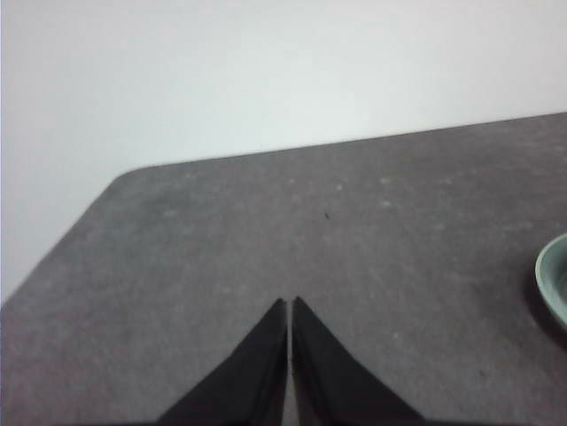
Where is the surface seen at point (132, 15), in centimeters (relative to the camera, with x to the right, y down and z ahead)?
(-24.4, -30.7, 62.6)

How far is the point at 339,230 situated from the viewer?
45.7cm

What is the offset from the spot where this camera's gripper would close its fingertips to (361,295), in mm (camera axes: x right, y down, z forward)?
(62, 42, 232)

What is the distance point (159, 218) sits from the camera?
53.4cm

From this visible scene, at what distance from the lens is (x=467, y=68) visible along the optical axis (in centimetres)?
69.0

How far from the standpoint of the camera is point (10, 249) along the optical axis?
0.775 metres

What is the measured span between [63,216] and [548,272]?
2.506 ft

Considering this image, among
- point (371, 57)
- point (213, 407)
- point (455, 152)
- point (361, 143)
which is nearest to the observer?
point (213, 407)

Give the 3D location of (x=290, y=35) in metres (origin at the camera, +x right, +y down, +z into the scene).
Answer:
(0.000, -0.287, 0.650)

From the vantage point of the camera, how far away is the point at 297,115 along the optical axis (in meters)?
0.705

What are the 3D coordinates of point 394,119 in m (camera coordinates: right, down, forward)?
(0.186, -0.168, 0.719)

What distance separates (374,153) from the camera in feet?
2.176

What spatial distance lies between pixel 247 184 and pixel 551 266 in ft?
1.322

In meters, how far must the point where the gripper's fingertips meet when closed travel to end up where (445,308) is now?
0.247

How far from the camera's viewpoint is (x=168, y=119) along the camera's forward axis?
27.29 inches

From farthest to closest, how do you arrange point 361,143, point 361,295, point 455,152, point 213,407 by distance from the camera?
point 361,143, point 455,152, point 361,295, point 213,407

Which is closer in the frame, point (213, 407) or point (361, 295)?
point (213, 407)

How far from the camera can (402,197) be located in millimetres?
512

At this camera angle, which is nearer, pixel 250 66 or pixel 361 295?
pixel 361 295

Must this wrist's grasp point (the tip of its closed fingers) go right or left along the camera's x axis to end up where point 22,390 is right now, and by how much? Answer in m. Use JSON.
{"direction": "left", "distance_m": 0.202}

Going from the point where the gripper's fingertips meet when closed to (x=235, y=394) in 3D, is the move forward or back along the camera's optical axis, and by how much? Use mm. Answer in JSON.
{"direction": "back", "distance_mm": 49}

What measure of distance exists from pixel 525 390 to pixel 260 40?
0.589m

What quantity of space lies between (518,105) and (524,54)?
3.37 inches

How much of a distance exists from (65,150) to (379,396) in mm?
766

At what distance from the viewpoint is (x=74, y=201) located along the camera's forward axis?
74.3 cm

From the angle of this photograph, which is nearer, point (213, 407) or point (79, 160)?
point (213, 407)

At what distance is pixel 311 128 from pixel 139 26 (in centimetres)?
31.9
